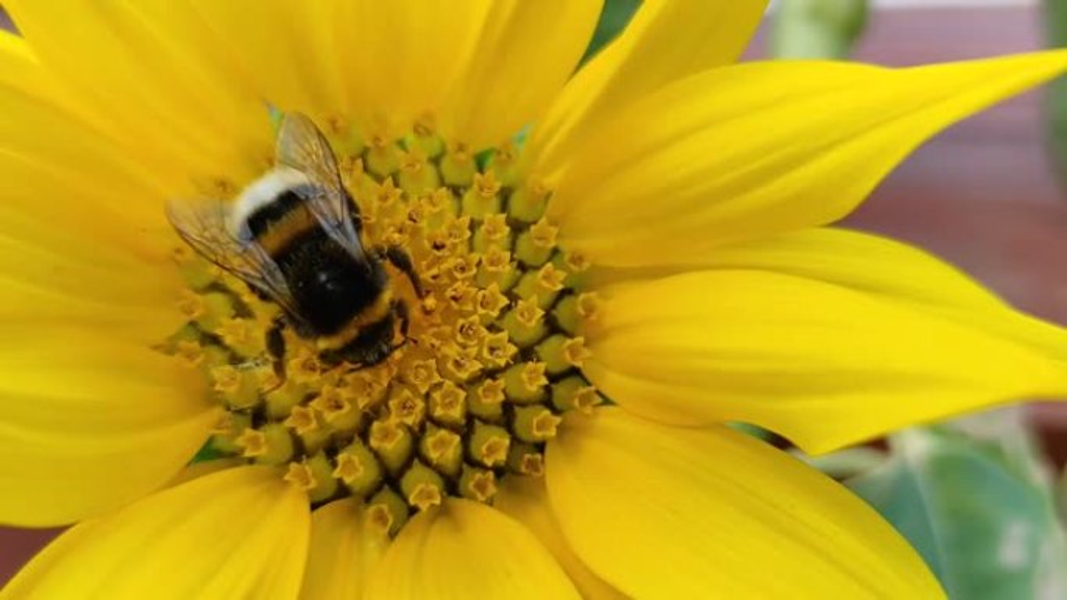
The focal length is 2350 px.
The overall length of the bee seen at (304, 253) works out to 0.015 m.
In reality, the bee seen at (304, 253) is 0.009 m wide.
